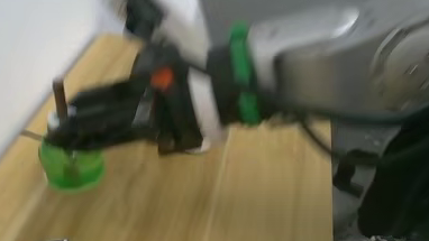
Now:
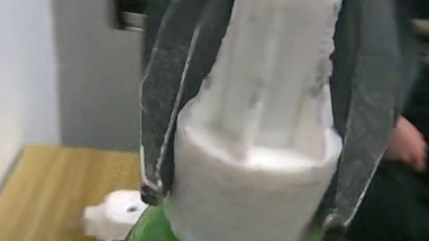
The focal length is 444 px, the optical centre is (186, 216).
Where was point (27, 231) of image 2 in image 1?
hidden
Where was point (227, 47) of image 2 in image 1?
moved
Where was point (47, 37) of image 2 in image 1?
out of view
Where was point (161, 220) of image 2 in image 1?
moved
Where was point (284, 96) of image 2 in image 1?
out of view
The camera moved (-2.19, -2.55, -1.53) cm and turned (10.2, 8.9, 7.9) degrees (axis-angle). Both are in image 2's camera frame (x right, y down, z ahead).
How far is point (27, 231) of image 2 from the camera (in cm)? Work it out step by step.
Same point in image 1: hidden, so can't triangulate
Depth: about 43.9 cm
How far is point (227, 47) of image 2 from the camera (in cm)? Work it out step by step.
Same point in image 1: it moved, so can't triangulate
Depth: about 5.9 cm
